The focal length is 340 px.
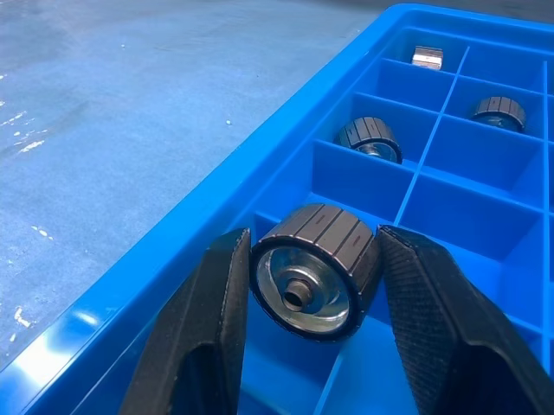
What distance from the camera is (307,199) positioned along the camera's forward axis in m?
0.184

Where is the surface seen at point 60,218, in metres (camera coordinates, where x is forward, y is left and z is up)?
(0.185, 0.120, -0.005)

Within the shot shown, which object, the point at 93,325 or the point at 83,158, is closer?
the point at 93,325

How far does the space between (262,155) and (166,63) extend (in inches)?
9.26

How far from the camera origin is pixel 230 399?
67mm

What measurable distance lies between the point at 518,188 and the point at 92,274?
21.9 centimetres

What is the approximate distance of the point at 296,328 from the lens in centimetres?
10.6

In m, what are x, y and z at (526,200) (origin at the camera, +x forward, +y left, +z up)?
(0.159, -0.117, 0.004)

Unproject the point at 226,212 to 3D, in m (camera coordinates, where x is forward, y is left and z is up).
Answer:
(0.112, 0.017, -0.001)

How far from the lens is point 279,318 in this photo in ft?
0.357

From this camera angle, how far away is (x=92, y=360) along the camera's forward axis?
0.078 meters

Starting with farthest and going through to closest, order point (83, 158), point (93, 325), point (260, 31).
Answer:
point (260, 31) → point (83, 158) → point (93, 325)

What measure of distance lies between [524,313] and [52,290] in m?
0.189

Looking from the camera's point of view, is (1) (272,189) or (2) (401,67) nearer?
(1) (272,189)

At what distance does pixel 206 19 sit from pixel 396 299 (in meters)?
0.394

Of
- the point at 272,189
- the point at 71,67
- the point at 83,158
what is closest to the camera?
the point at 272,189

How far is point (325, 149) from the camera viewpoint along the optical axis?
0.163 meters

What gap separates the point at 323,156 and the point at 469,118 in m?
0.102

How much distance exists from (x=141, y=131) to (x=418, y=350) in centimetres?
23.0

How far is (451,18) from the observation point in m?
0.230

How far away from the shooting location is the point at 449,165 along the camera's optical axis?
0.195m

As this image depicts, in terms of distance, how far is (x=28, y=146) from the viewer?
22.6 centimetres

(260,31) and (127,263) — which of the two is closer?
(127,263)
